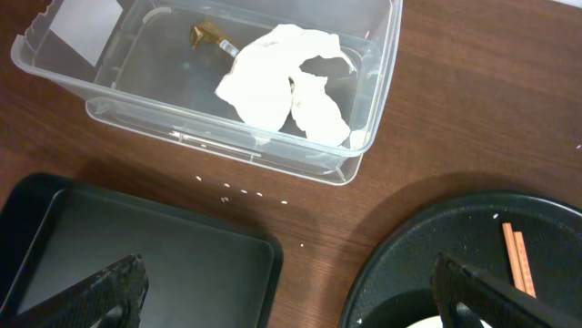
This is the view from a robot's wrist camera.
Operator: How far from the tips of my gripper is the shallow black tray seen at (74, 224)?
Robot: 32.4 centimeters
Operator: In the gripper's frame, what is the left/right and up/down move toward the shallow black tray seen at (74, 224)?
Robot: left 23.5 centimeters; down 12.5 centimeters
